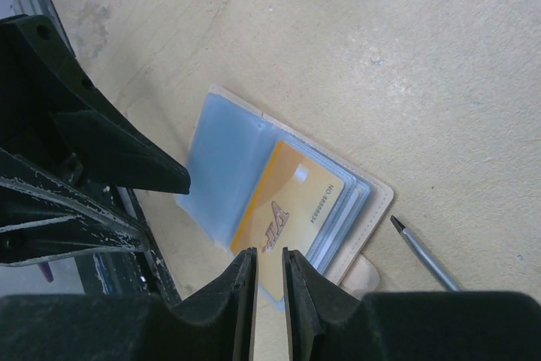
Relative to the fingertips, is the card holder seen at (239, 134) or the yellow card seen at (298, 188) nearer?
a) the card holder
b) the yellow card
b
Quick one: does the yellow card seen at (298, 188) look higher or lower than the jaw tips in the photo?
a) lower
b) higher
b
